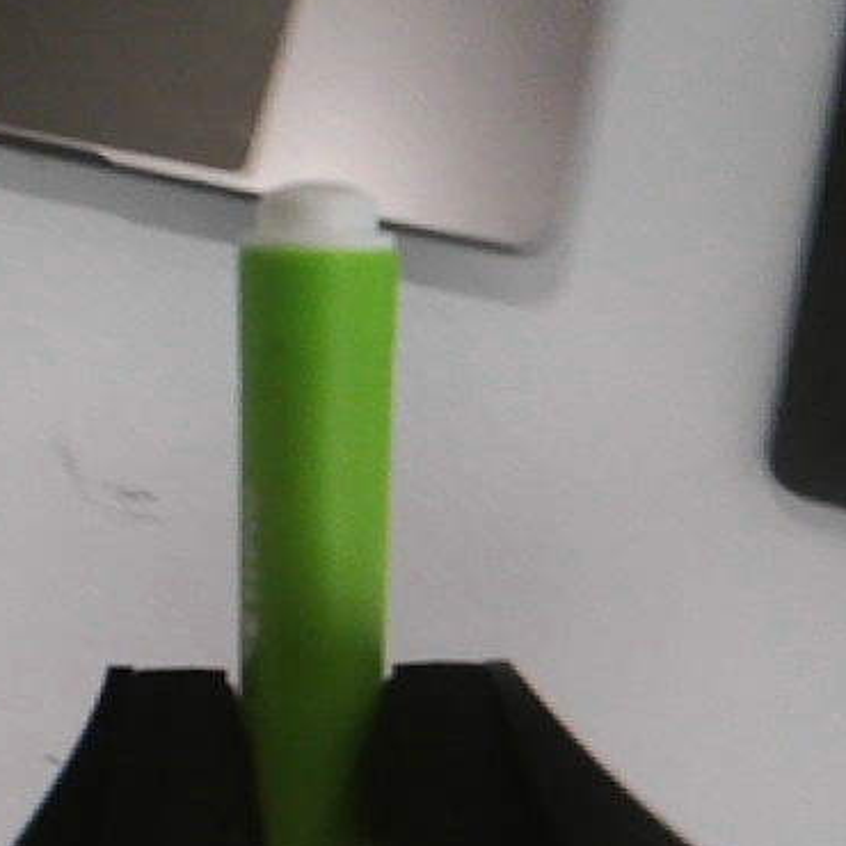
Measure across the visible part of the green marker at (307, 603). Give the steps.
Physical size ~ 1.3 cm
Edges: (243, 603), (385, 603)
Size in pixels = 385 - 243 = 142 px
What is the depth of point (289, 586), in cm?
9.9
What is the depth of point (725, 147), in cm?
30.3
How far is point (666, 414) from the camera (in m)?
0.28
